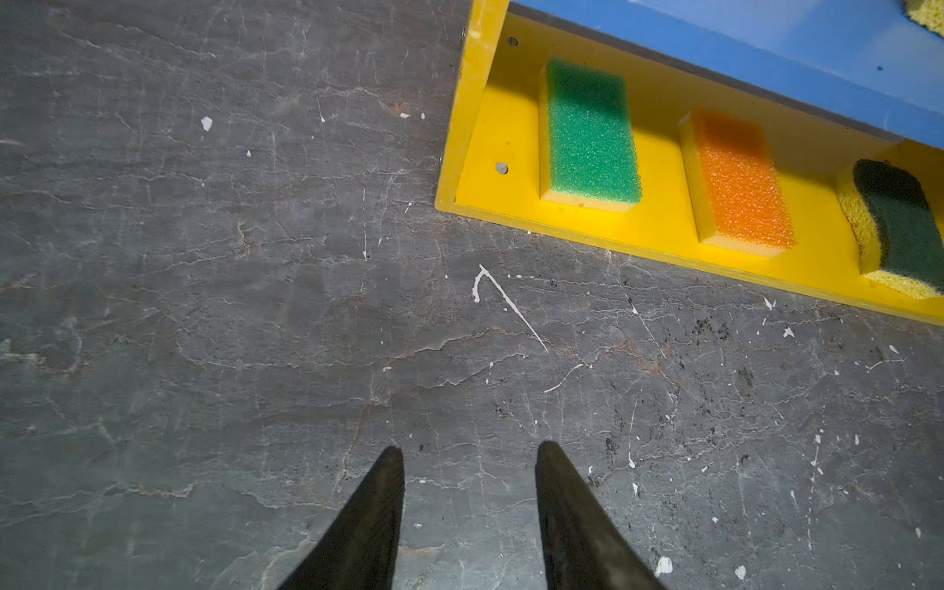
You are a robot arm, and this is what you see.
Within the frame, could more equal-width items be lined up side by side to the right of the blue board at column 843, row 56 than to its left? No
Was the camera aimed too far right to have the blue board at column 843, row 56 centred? No
